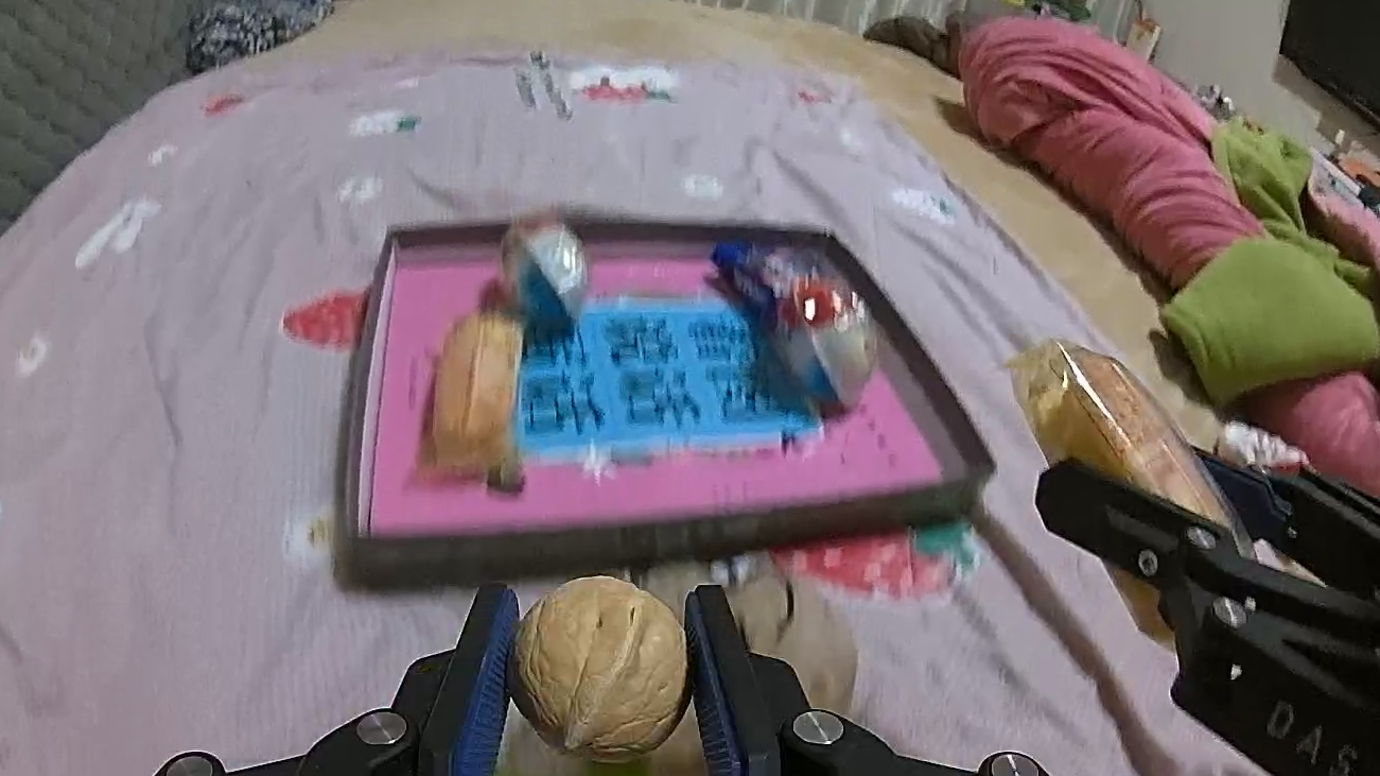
<question>Against the silver-and-blue foil egg, is the wrinkled shell nearer to or farther from the camera? Reply closer or farther.</question>
<answer>closer</answer>
<question>Is the wrinkled shell too wide to fit between gripper fingers opened all the way to 2 inches?</question>
<answer>no</answer>
<question>The wrapped tan bun is fixed. To meet it, should the wrinkled shell go farther from the camera or closer to the camera? Reply with one of those two words.</question>
<answer>farther</answer>
<question>In the displayed image, does the silver-and-blue foil egg lie down or up relative to the wrapped tan bun?</question>
<answer>up</answer>
<question>Which way, up or down in the image, would the silver-and-blue foil egg have to slide to end up at the wrinkled shell?</question>
<answer>down</answer>
